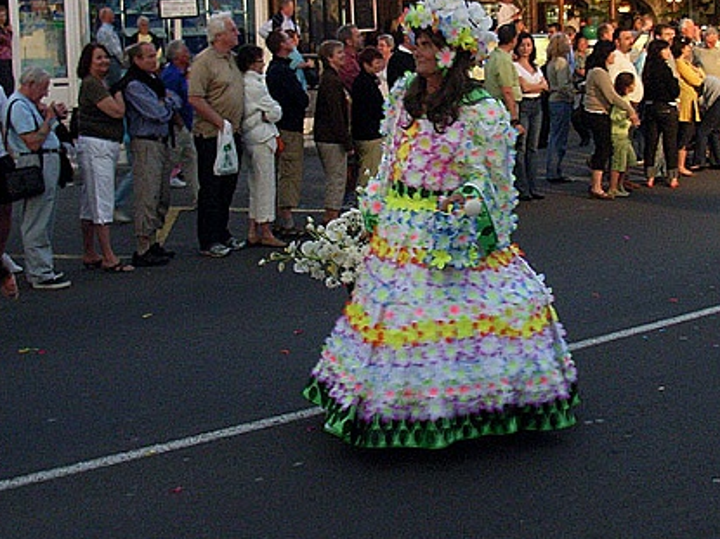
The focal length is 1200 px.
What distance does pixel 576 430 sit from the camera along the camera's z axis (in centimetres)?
574

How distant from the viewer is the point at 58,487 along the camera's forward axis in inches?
212

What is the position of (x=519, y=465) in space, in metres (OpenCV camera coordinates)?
(0.71, 0.86, 5.32)

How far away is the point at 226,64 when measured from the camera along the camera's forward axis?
34.6ft

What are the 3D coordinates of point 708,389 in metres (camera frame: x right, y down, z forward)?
(1.84, 0.63, 6.28)

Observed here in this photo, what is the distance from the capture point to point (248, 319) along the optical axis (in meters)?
8.29

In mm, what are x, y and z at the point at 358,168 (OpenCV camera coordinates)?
(-16, -1026, 12169)

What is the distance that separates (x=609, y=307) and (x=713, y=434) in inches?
105

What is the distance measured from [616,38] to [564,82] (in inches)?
34.7

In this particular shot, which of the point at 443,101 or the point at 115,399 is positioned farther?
the point at 115,399

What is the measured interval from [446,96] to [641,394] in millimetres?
1965

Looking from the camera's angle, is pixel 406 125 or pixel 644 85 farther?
pixel 644 85

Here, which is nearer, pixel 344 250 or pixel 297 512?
pixel 297 512

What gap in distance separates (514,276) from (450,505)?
3.82 ft

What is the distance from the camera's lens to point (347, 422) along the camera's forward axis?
5449 mm

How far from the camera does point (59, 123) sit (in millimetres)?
9982

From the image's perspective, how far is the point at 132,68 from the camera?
1000 cm

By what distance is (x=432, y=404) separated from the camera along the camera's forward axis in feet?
17.4

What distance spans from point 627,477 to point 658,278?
4.23m

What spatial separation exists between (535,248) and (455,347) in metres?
5.35

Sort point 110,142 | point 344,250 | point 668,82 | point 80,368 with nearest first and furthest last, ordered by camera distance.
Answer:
point 344,250
point 80,368
point 110,142
point 668,82

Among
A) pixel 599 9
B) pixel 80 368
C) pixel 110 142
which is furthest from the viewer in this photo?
pixel 599 9

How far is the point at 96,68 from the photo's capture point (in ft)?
31.3
